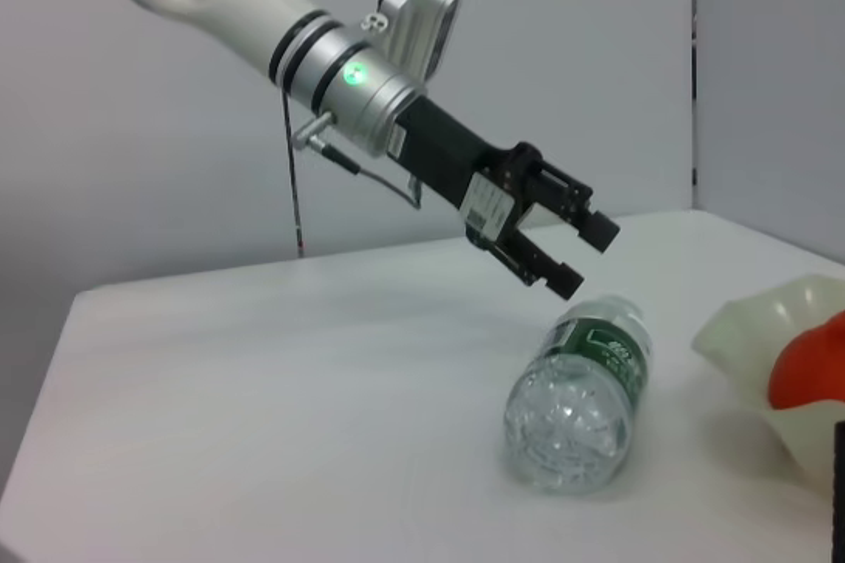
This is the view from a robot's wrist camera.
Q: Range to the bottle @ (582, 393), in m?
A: 0.430 metres, roughly.
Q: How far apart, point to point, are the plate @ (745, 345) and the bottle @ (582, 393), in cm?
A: The distance is about 10.7 centimetres.
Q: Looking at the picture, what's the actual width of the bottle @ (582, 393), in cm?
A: Something like 5.9 centimetres.
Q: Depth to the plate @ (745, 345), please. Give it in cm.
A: 48.7 centimetres from the camera.
